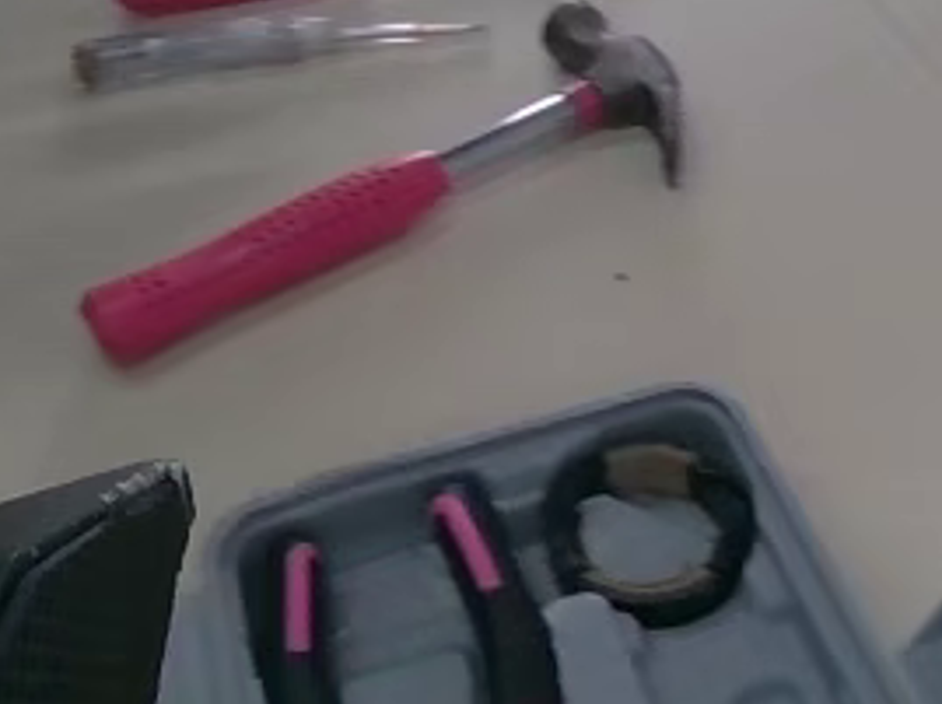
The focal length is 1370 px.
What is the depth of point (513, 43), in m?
0.441
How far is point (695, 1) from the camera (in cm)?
45.2
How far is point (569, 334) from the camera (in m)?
0.353
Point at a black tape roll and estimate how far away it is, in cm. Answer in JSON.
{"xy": [639, 464], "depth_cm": 30.0}
